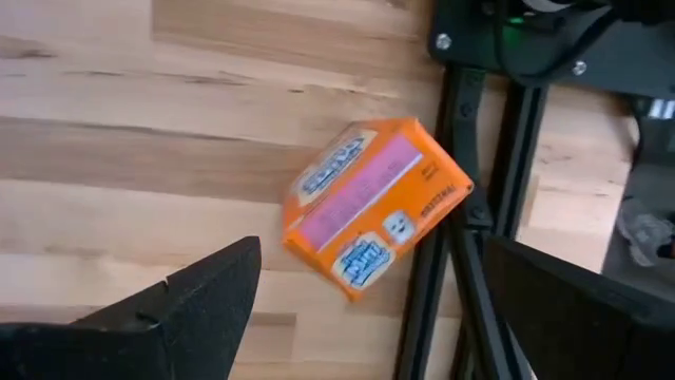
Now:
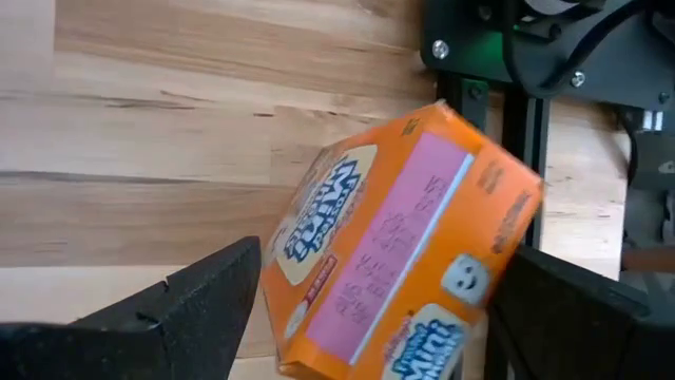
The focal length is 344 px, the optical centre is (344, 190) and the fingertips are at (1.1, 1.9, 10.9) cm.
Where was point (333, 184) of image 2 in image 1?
[346, 150]
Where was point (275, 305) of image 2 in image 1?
[288, 214]
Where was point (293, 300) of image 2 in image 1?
[298, 213]
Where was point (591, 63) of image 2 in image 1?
[593, 54]
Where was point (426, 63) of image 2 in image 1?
[431, 53]
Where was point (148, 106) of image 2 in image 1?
[213, 82]
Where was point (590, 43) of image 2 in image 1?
[589, 36]
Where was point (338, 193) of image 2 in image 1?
[345, 157]
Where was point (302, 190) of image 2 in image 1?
[326, 150]
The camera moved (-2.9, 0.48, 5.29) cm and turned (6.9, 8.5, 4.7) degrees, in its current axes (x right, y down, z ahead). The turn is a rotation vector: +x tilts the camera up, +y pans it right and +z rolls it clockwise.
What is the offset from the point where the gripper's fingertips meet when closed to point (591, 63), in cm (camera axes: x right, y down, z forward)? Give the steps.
Same point in image 1: (593, 54)
Lens distortion: small
Without the rotation = (593, 54) rotated by (-6.9, -8.5, -4.7) degrees = (506, 94)
Parallax in x = 506 - 591 = -85 px
Pixels from centre = 506 - 344 = 162 px
Depth = (focal length × move right - pixels from centre × move ahead) / parallax = (344 × (-2.9) - 162 × 5.29) / (-85) = (-997.6 - 856.98) / (-85) = -1854.58 / (-85) = 21.8 cm
Right of the camera ≈ 15.8 cm
Down from the camera ≈ -8.1 cm
Offset = (right, down, depth) - fingertips = (15.8, -8.1, 21.8) - (1.1, 1.9, 10.9) = (14.7, -10.0, 10.9) cm
Between the fingers? no
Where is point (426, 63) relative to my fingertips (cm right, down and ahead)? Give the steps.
Same point in image 1: (431, 53)
Lens distortion: small
Without the rotation = (431, 53) rotated by (-6.9, -8.5, -4.7) degrees = (367, 97)
Parallax in x = 367 - 426 = -59 px
Pixels from centre = 367 - 344 = 23 px
Depth = (focal length × move right - pixels from centre × move ahead) / parallax = (344 × (-2.9) - 23 × 5.29) / (-59) = (-997.6 - 121.67) / (-59) = -1119.27 / (-59) = 19.0 cm
Right of the camera = (x - centre x) × depth / focal length = (426 - 344) × 19.0 / 344 = 4.5 cm
Down from the camera = (y - centre y) × depth / focal length = (63 - 190) × 19.0 / 344 = -7.0 cm
Offset = (right, down, depth) - fingertips = (4.5, -7.0, 19.0) - (1.1, 1.9, 10.9) = (3.4, -8.9, 8.1) cm
Between the fingers? no
